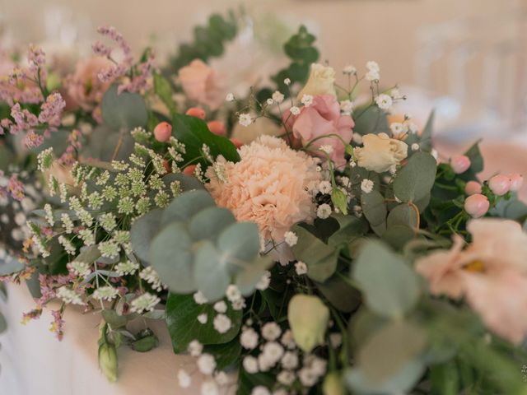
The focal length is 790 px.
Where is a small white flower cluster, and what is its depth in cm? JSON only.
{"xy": [279, 357], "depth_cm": 41.7}
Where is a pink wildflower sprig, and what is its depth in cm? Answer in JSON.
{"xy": [123, 65], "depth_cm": 59.0}
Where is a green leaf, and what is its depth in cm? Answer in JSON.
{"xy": [385, 281], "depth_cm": 35.9}
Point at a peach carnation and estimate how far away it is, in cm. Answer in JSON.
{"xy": [267, 186], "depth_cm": 47.7}
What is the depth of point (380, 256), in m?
0.36
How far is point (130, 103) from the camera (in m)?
0.60
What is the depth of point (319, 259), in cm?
44.3
